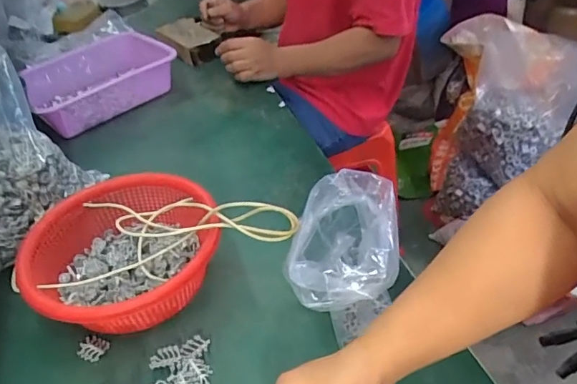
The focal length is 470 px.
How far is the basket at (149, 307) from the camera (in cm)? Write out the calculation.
Edge pixels: (18, 251), (216, 250)
Physical size ≈ 24.0 cm
Size in pixels = √((216 − 18)² + (251 − 250)²) = 198 px
Distance from the camera = focal length × physical size / size in pixels = 470 × 24.0 / 198 = 57.0 cm
